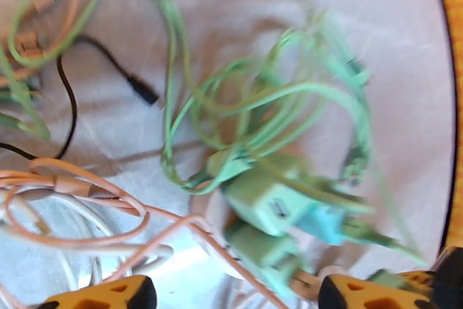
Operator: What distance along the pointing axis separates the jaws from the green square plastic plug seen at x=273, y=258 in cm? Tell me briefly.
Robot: Around 3.9 cm to go.
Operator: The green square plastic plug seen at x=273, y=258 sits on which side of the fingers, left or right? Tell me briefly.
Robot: I'm going with right.
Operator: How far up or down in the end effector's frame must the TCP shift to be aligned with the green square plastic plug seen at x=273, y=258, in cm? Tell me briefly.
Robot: Move the gripper 3.4 cm down.
